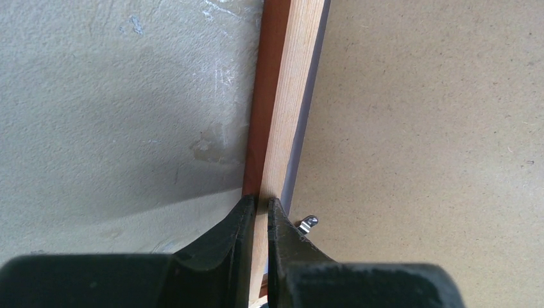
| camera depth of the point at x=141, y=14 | 9 centimeters |
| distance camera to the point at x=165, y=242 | 15 centimeters |
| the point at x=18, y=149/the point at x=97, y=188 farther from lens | The point at x=97, y=188 |
